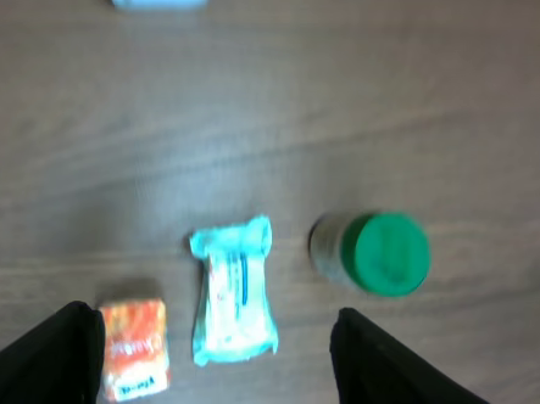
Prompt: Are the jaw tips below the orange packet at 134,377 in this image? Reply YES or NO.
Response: NO.

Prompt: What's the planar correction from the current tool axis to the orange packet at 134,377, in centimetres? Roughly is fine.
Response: Go 6 centimetres left and 20 centimetres down.

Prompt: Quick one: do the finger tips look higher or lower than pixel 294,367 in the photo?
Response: In the photo, the finger tips appear higher than pixel 294,367.

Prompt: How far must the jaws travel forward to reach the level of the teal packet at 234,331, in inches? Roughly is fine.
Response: Approximately 7 inches.

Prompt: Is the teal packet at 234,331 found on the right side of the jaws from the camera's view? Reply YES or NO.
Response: YES

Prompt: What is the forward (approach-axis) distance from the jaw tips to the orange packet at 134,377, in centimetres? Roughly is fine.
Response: The orange packet at 134,377: 14 centimetres.

